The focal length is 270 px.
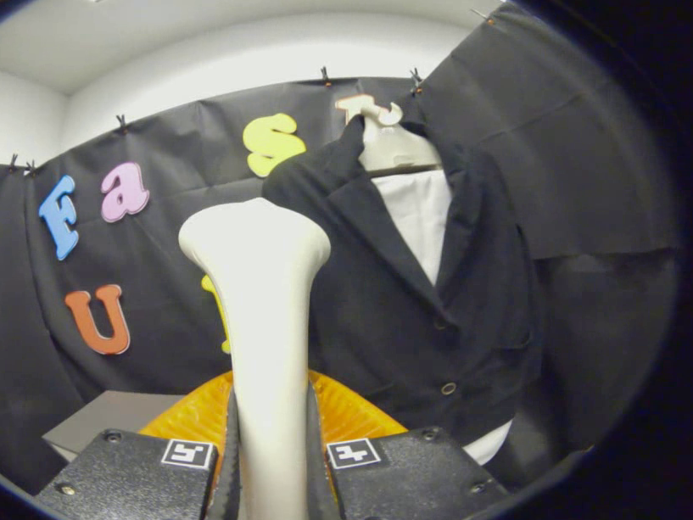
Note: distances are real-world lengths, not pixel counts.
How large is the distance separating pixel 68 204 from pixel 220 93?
777mm

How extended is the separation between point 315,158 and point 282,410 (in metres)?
0.363

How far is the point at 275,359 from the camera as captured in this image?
0.104 metres

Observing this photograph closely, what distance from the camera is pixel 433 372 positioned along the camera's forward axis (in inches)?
13.30

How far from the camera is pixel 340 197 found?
1.134ft

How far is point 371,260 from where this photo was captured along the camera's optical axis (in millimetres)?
346

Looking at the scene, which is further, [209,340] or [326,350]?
[209,340]

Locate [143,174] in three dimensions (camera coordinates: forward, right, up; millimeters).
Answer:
(684, -654, 344)

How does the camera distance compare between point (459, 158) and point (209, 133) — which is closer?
point (459, 158)

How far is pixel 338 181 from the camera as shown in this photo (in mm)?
352

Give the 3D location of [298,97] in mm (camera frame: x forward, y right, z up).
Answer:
(807, -129, 673)

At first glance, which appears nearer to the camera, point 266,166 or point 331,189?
point 331,189

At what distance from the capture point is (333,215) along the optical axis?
1.146 ft

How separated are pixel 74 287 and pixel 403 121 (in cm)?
115.8

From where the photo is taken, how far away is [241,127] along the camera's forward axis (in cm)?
75.9

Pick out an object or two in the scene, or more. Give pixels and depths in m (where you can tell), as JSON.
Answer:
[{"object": "black jacket", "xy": [398, 293], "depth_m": 0.346}, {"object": "garment steamer", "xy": [259, 325]}]

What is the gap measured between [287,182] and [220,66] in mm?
1019

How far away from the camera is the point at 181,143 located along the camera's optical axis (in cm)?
71.6
